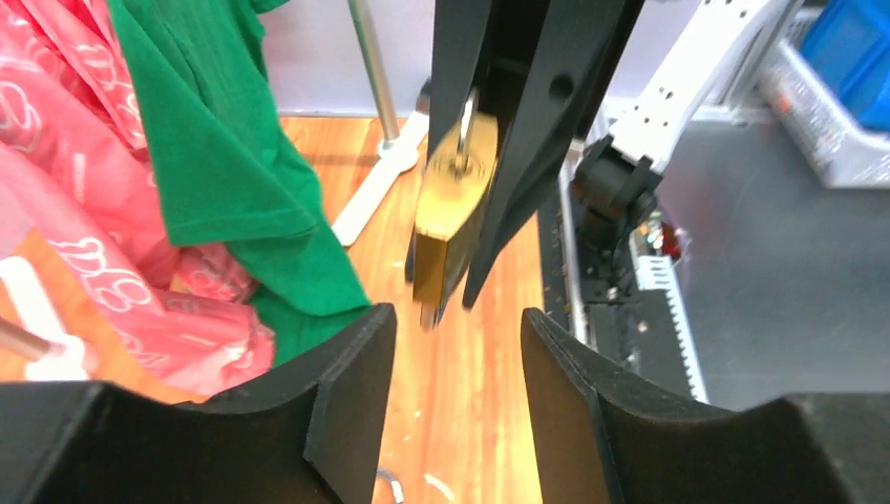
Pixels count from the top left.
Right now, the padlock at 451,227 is 1.8 in from the gripper tips.
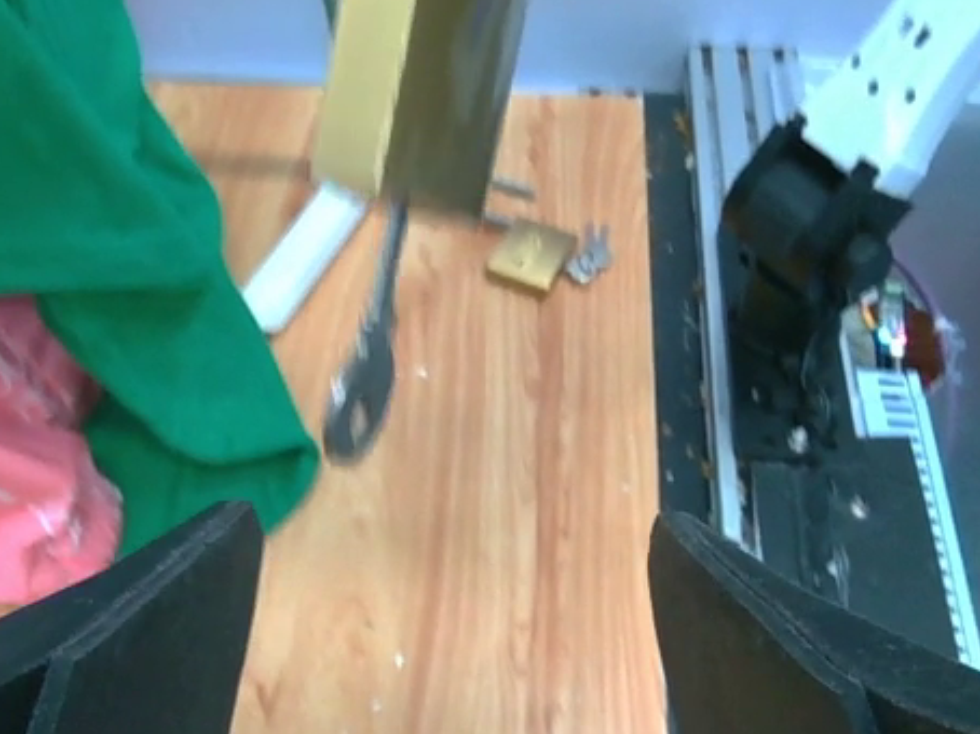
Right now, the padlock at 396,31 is 3.1 in from the gripper tips.
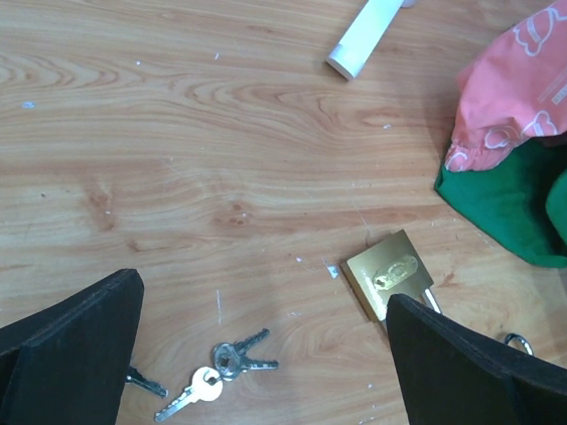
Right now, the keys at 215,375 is 5.2 in from the gripper tips.
